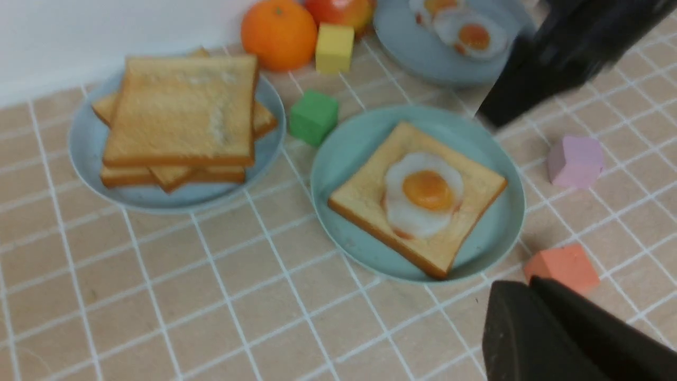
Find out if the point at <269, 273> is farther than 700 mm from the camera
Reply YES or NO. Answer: NO
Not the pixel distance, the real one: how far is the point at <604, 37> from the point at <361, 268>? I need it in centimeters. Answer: 23.7
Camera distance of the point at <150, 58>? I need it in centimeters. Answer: 42.3
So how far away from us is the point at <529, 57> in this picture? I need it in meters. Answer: 0.348
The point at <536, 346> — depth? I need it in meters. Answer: 0.089
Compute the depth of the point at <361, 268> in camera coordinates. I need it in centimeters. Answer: 39.1
